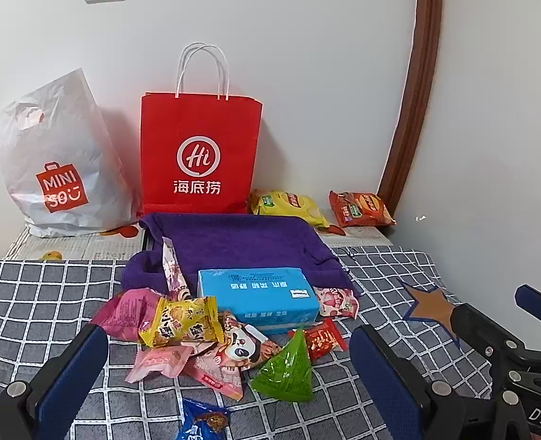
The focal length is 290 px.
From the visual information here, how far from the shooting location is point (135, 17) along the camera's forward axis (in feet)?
1.423

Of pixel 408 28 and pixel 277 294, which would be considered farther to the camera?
pixel 408 28

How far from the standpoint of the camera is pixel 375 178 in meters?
0.843

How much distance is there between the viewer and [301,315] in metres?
0.369

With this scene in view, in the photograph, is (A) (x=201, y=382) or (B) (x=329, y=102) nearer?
(A) (x=201, y=382)

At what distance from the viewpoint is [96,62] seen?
17.80 inches

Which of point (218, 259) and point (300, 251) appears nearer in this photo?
point (218, 259)

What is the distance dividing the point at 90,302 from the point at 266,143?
514 millimetres

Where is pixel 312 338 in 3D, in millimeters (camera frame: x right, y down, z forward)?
(58, 153, 357)

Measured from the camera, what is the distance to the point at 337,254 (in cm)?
58.8

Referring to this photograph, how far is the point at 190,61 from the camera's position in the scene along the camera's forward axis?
20.67 inches

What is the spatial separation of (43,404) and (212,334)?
0.895ft

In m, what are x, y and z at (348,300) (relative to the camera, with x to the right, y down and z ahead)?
(0.129, 0.126, 0.446)

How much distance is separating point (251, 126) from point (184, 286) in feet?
1.075

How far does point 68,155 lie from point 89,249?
7.08 inches

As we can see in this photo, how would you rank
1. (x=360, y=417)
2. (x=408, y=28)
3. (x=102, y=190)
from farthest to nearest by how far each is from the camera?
1. (x=408, y=28)
2. (x=102, y=190)
3. (x=360, y=417)

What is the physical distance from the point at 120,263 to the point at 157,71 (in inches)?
15.52

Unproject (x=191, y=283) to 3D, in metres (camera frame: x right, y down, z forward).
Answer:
(-0.113, 0.091, 0.399)

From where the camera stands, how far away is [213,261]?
1.622ft

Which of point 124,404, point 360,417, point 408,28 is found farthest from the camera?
point 408,28

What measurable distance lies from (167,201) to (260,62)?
366 millimetres

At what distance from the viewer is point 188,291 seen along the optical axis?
37.2 centimetres

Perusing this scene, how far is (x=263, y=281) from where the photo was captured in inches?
15.13
